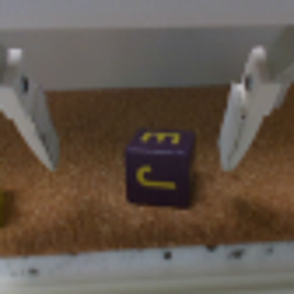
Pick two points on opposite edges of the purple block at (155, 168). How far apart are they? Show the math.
True size: about 3.4 cm
Endpoints: (127, 168), (190, 168)
Apparent size = 190 - 127 = 63 px
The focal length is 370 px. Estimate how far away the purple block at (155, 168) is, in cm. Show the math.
Depth = focal length * true size / apparent size = 370 * 3.4 / 63 = 20.0 cm
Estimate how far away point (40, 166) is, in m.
0.259
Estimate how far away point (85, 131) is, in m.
0.322
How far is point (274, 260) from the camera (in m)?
0.182
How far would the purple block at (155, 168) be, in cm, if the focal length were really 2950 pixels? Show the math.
Depth = focal length * true size / apparent size = 2950 * 3.4 / 63 = 159.2 cm
